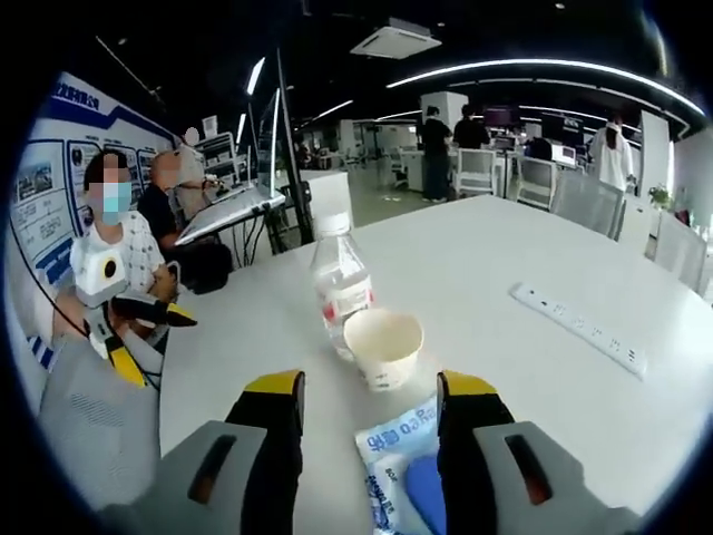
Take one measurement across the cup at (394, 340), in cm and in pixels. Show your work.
True size ≈ 6.6 cm
Opposite edges: (355, 362), (420, 326)
Size in the image = √((420 - 355)² + (362 - 326)²) = 74 px
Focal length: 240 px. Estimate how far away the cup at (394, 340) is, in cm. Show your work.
Depth = focal length × true size / size in the image = 240 × 6.6 / 74 = 21.4 cm
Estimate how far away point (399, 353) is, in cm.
18.6
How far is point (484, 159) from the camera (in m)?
2.195
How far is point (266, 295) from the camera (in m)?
0.416
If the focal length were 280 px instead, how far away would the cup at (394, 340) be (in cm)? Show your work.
Depth = focal length × true size / size in the image = 280 × 6.6 / 74 = 25.0 cm
